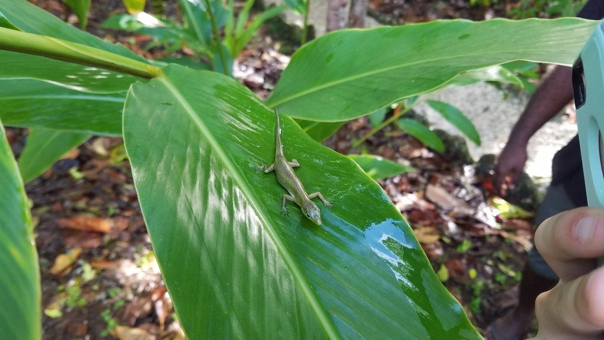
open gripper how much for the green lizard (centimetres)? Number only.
1.6
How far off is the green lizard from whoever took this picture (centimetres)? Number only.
35.9
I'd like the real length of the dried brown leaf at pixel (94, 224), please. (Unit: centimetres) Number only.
12.3
